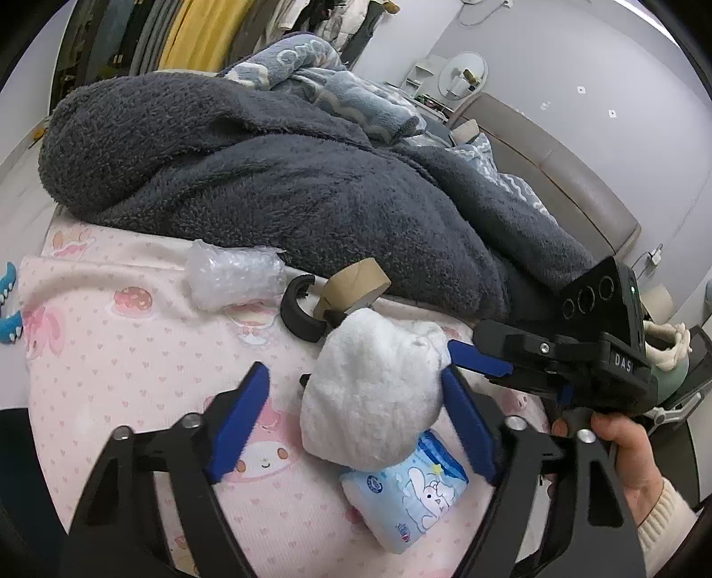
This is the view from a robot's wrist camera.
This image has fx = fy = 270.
[INFO] the pink cartoon bed sheet at <125, 356> camera distance: 11 centimetres
[INFO] estimated depth of the brown cardboard tape core at <356, 285>: 17 centimetres
[INFO] distance camera to the blue patterned blanket at <321, 76>: 39 centimetres
[INFO] the white fluffy wad at <374, 396> distance to camera: 10 centimetres
[INFO] Euclidean the bubble-wrap roll at <236, 276>–the thick dark grey fleece blanket at <267, 169>: 9 centimetres
[INFO] the pink cartoon bed sheet at <125, 356> → the surface at <387, 208> length: 22 centimetres
[INFO] closer to viewer the thick dark grey fleece blanket at <267, 169> vs the headboard at <556, 169>: the thick dark grey fleece blanket
